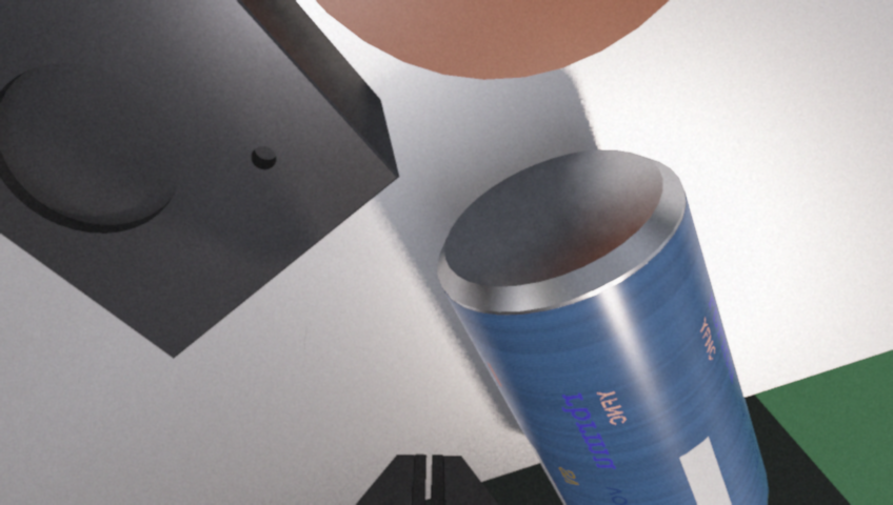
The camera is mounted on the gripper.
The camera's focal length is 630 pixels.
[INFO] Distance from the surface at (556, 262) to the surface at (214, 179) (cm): 7 cm
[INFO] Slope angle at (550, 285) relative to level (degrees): 48°
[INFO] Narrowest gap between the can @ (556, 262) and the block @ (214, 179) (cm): 3 cm
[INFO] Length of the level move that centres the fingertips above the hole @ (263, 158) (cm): 5 cm
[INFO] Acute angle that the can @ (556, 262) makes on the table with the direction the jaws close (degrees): 63°
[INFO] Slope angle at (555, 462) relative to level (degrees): 56°
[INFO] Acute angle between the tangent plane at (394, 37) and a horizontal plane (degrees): 0°
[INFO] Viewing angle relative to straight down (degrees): 29°
